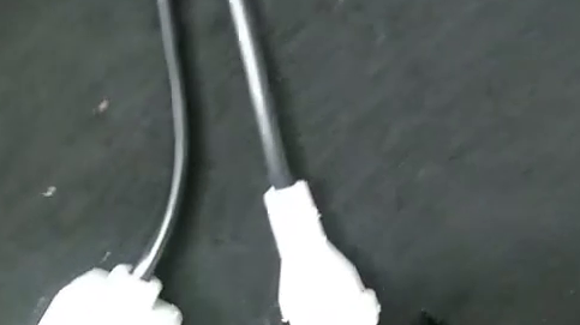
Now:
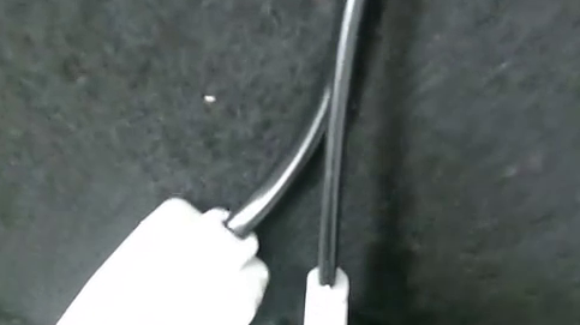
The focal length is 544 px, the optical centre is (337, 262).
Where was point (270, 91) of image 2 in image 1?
[94, 179]
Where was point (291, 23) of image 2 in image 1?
[97, 129]
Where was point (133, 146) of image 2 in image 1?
out of view
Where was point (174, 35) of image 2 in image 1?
[16, 151]
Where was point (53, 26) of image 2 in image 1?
out of view
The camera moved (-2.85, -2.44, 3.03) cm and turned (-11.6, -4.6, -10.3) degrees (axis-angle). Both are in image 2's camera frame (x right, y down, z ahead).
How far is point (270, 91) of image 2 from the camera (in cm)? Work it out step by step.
Same point in image 1: (94, 179)
Lens distortion: small
With the camera's turn undone = (94, 179) rotated by (11.6, 4.6, 10.3) degrees = (161, 26)
Parallax in x = 161 - 270 = -109 px
Pixels from centre = 161 - 337 = -176 px
Depth = (focal length * move right - pixels from centre * move ahead) / parallax = (544 * (-2.85) - (-176) * 3.03) / (-109) = (-1550.4 - (-533.28)) / (-109) = -1017.12 / (-109) = 9.3 cm
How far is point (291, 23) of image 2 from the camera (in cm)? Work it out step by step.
Same point in image 1: (97, 129)
Lens distortion: small
With the camera's turn undone = (97, 129) rotated by (11.6, 4.6, 10.3) degrees = (169, -29)
Parallax in x = 169 - 291 = -122 px
Pixels from centre = 169 - 337 = -168 px
Depth = (focal length * move right - pixels from centre * move ahead) / parallax = (544 * (-2.85) - (-168) * 3.03) / (-122) = (-1550.4 - (-509.04)) / (-122) = -1041.36 / (-122) = 8.5 cm
